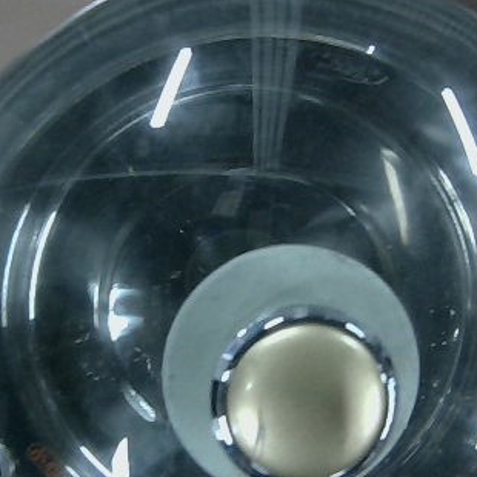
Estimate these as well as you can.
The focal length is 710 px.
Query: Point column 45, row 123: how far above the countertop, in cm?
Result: Approximately 11.6 centimeters.
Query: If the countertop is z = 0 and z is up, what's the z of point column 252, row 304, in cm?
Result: Approximately 17.8 centimeters.
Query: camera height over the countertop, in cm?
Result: Approximately 35.4 centimeters.
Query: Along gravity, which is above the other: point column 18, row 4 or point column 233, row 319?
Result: Point column 233, row 319.
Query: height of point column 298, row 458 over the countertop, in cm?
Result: Approximately 19.5 centimeters.
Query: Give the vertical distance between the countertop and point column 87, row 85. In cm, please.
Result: Approximately 11.7 centimeters.
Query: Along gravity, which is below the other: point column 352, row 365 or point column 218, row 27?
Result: Point column 218, row 27.
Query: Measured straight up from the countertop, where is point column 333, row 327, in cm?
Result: Approximately 19.3 centimeters.
